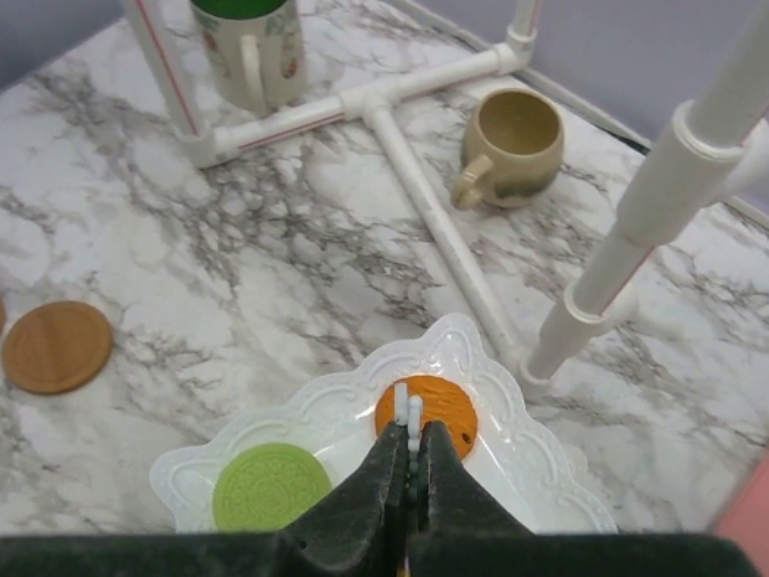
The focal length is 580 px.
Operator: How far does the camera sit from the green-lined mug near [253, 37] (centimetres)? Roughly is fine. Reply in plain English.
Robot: Measured from the camera, the green-lined mug near [253, 37] is 55 cm away.
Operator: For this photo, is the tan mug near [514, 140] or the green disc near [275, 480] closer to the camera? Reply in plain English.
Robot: Of the tan mug near [514, 140] and the green disc near [275, 480], the shallower in depth is the green disc.
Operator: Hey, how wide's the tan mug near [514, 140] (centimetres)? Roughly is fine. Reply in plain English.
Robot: To fit around the tan mug near [514, 140], the fingers should spread 10 cm.
